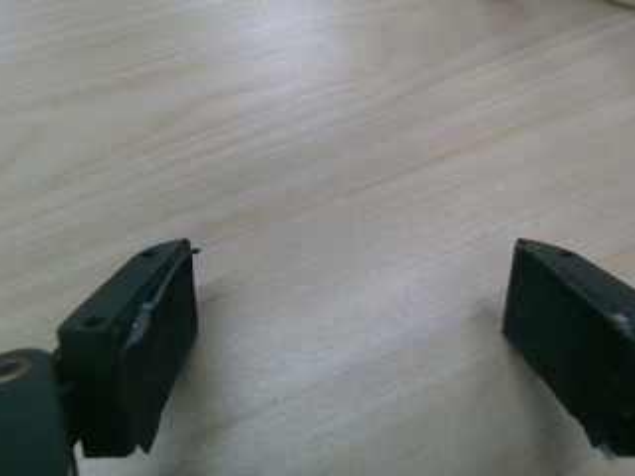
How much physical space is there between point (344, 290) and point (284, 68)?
0.085 metres

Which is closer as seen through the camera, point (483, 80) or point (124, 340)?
point (124, 340)

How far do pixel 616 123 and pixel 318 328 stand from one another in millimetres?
119

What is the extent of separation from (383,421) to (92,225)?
0.305ft

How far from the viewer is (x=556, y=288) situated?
0.251 feet

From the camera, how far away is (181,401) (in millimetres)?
98

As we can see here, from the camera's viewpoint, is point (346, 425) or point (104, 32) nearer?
point (346, 425)

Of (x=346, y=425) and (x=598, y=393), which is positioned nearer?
(x=598, y=393)

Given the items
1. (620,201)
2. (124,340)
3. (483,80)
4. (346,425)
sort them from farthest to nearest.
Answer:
(483,80) > (620,201) > (346,425) > (124,340)

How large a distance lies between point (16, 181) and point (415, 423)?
0.425 feet

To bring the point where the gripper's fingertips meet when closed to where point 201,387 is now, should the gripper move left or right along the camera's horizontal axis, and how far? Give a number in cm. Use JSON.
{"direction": "left", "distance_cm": 3.5}

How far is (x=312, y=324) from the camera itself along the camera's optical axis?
0.353 feet

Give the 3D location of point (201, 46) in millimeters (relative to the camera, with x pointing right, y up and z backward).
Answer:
(-42, 70, -156)

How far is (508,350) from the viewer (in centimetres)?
10.6

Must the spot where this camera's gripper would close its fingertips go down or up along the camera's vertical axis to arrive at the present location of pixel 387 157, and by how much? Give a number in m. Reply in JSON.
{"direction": "up", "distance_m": 0.032}

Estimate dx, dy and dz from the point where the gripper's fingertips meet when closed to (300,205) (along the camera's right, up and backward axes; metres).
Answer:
(-0.012, 0.017, -0.010)

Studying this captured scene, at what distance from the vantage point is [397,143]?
0.136m

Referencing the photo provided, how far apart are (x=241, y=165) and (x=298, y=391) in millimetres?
68

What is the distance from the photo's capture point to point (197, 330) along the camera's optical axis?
106 millimetres

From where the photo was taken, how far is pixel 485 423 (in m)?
0.097

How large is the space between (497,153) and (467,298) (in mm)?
51

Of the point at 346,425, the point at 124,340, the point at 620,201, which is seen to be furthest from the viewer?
the point at 620,201

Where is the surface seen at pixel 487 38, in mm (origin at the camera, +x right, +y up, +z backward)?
(63, 74, -161)

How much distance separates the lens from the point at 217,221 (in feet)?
0.397

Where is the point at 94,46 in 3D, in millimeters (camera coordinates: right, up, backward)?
(-81, 70, -155)

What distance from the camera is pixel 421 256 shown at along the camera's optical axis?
0.384ft

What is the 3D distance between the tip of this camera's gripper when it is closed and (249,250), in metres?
0.027
